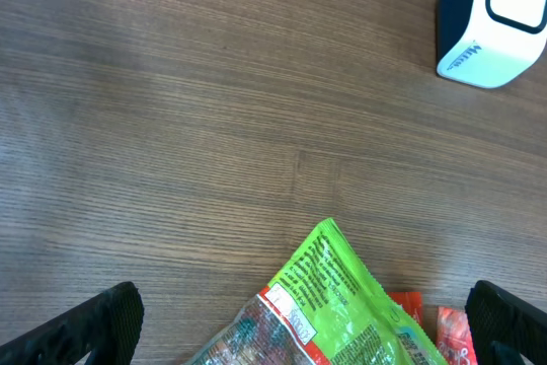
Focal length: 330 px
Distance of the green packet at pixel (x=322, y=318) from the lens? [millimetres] 226 millimeters
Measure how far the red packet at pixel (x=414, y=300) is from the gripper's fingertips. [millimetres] 208 millimeters
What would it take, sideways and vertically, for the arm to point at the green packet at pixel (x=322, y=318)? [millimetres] 11 millimeters right, then 111 millimeters down
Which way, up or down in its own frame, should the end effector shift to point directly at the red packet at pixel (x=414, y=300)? down
